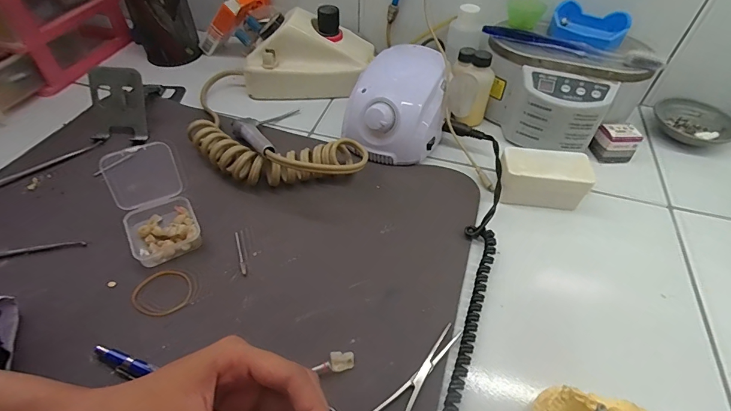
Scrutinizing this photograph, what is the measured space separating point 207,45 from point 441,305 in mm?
494

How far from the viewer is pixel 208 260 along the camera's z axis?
343 mm

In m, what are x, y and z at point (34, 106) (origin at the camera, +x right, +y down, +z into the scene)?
(-0.419, -0.125, 0.493)

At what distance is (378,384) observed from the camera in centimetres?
27.8

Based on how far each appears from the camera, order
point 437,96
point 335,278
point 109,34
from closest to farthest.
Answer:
point 335,278, point 437,96, point 109,34

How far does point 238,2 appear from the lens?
1.658 feet

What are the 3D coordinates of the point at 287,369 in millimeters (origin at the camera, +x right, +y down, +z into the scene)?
(-43, 90, 214)

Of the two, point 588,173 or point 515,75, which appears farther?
point 515,75

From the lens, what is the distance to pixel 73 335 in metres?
0.296

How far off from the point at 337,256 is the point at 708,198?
43.3 centimetres

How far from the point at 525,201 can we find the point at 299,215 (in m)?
0.225

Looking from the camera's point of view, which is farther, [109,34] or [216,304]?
[109,34]

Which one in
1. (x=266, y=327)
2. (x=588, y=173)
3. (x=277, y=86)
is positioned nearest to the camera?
(x=266, y=327)

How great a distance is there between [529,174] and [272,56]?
330 millimetres

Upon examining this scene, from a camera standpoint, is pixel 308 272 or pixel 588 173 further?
pixel 588 173

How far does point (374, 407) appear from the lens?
0.268m

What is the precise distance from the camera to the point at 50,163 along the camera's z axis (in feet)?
1.358

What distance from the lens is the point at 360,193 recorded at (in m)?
0.399

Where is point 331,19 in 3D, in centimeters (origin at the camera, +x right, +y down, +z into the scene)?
(-4.3, -23.4, 49.0)

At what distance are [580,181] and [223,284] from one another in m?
0.338

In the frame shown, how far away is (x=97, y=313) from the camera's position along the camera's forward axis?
1.008ft

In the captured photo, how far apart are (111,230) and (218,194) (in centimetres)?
9.9

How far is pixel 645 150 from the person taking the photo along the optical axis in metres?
0.460
